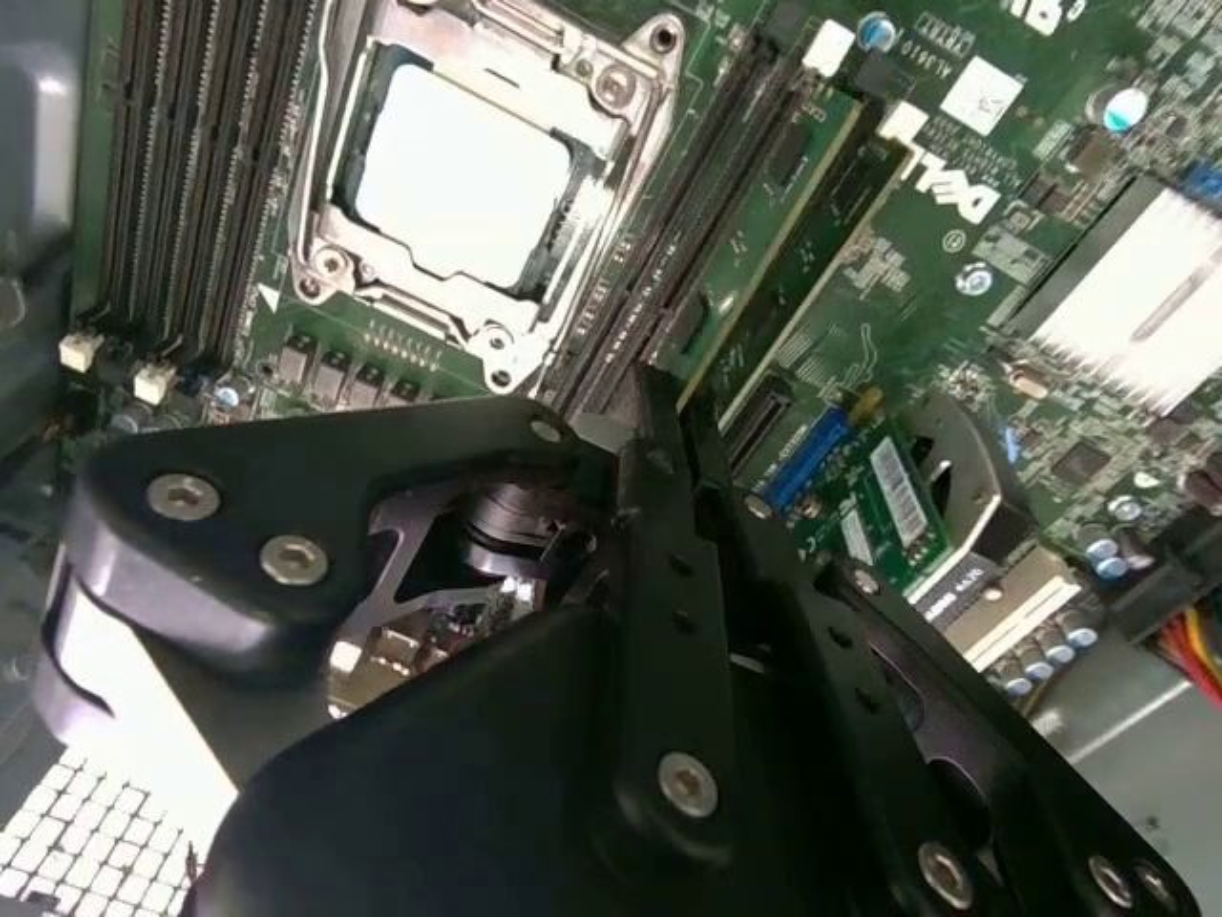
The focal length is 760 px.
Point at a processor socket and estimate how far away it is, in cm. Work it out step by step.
Pixel: (485, 134)
Edges: (304, 160), (627, 210)
Span in the image = √((627 − 304)² + (210 − 160)²) = 327 px
True span ≈ 7.8 cm
Depth = focal length × true span / span in the image = 760 × 7.8 / 327 = 18.1 cm
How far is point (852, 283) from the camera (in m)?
0.188
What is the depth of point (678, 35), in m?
0.160
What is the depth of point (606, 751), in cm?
6.7
